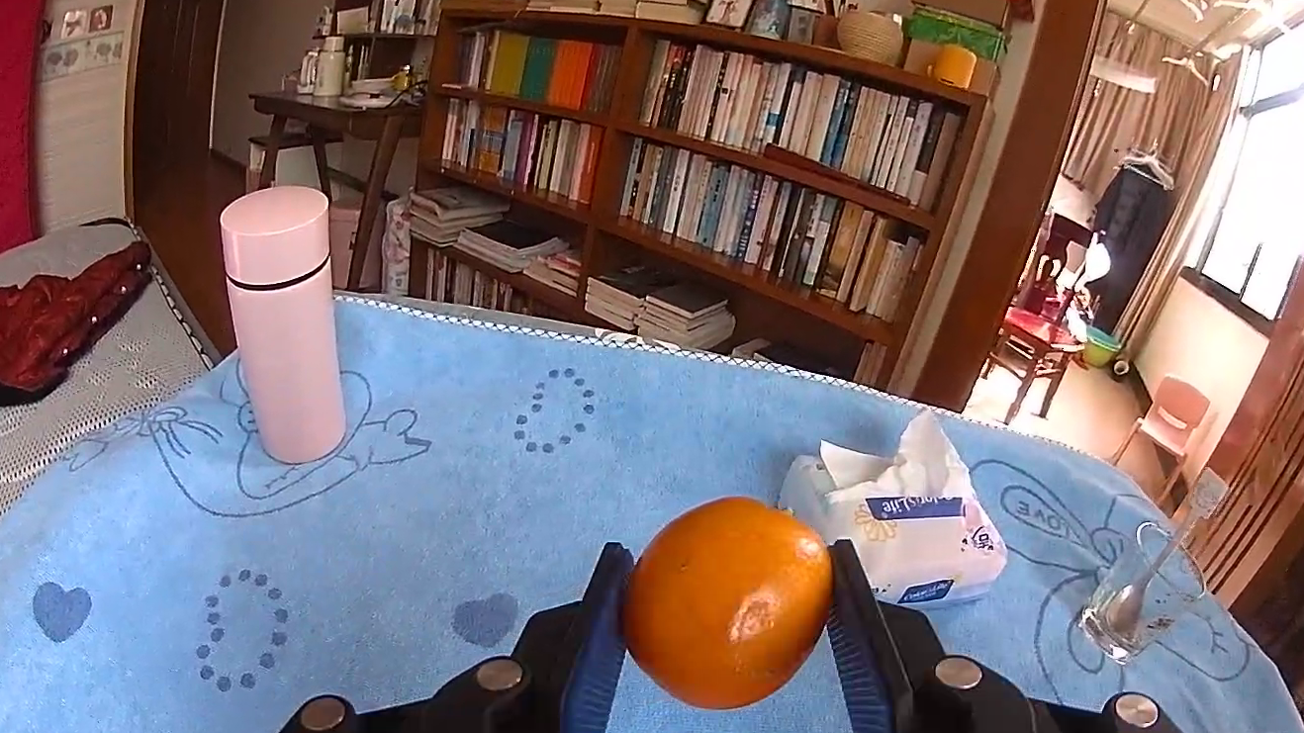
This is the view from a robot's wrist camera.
With x increasing toward the image's left edge, which of the white tissue pack or the orange near 731,591 has the larger x?
A: the white tissue pack
B: the orange
Answer: B: the orange
I want a half-size crop that includes the white tissue pack. Which half do I discard, left or right?
A: left
B: right
Answer: A: left
Does the white tissue pack fail to be nearer the camera than the orange near 731,591?
A: no
B: yes
Answer: B: yes
